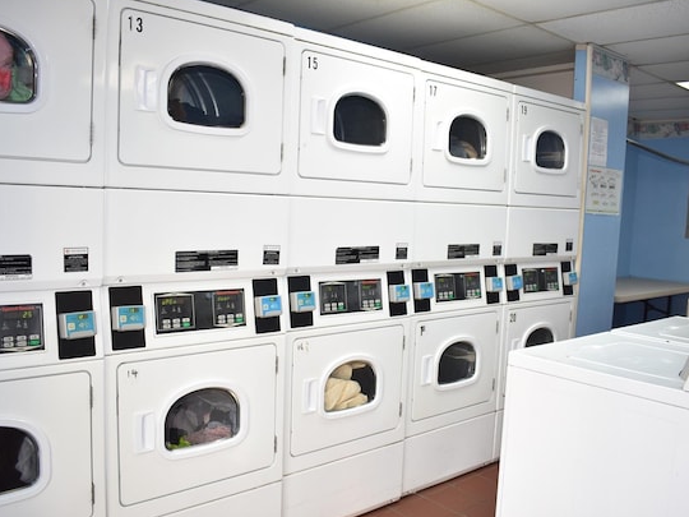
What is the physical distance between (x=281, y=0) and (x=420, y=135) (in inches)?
43.1

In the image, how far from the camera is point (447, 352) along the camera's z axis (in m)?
3.33

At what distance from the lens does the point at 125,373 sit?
207 centimetres

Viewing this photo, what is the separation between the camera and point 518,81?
466 cm

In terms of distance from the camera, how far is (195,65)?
2195mm

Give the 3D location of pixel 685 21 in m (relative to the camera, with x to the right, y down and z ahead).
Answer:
(1.91, -1.33, 3.29)

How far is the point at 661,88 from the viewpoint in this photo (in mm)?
5079

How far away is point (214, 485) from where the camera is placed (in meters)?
2.33

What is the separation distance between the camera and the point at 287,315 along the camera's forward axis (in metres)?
2.51

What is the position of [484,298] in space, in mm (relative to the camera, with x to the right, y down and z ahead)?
(809, 229, 3403)

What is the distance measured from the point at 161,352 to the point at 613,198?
3.46 meters

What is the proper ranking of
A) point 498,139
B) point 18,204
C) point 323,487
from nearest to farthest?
point 18,204, point 323,487, point 498,139

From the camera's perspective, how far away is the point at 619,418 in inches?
68.1

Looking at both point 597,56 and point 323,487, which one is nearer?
point 323,487

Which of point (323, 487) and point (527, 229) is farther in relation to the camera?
point (527, 229)

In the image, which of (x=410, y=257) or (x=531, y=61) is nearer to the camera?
(x=410, y=257)

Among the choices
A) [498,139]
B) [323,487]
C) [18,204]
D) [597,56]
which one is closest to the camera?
[18,204]

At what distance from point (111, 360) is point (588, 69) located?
3483mm

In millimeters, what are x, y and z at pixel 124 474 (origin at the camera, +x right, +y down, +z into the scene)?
(-792, 776, 2105)

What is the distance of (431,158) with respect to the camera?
302cm

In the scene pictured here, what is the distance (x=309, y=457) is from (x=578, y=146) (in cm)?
268

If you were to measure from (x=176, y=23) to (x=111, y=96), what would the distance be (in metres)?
0.36

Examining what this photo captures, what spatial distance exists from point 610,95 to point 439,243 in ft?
6.58
